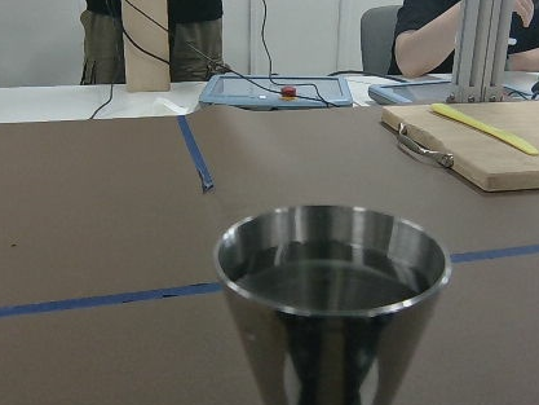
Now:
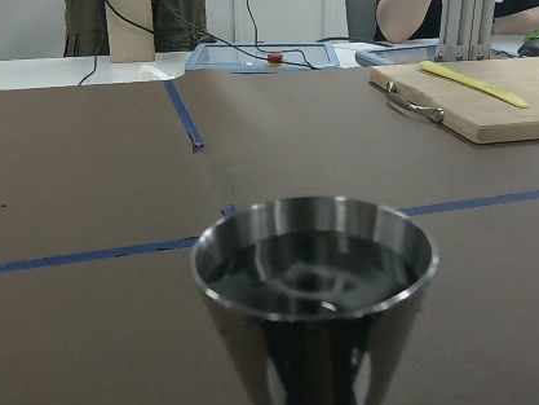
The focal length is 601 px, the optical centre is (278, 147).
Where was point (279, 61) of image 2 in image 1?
[292, 95]
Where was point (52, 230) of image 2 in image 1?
[60, 273]
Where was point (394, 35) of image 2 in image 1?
[410, 70]
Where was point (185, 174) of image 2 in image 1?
[194, 216]
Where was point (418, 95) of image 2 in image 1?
[428, 138]
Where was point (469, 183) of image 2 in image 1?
[477, 233]
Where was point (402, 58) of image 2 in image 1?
[416, 95]
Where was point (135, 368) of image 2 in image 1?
out of view
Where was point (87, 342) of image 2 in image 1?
[89, 393]
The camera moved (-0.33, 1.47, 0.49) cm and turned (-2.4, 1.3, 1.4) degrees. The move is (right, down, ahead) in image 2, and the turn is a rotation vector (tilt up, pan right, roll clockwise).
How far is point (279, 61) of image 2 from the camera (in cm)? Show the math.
Same point in image 1: (292, 95)
Lens distortion: small
Without the rotation = (292, 95) rotated by (2.4, -1.3, -1.4) degrees = (277, 69)
Parallax in y = 69 − 61 = 8 px, too small to triangulate
Estimated depth ≈ 112.3 cm
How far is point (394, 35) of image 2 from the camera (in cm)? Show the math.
Same point in image 1: (410, 70)
Lens distortion: small
Without the rotation = (410, 70) rotated by (2.4, -1.3, -1.4) degrees = (394, 42)
Parallax in y = 42 − 35 = 7 px, too small to triangulate
Estimated depth ≈ 152.2 cm
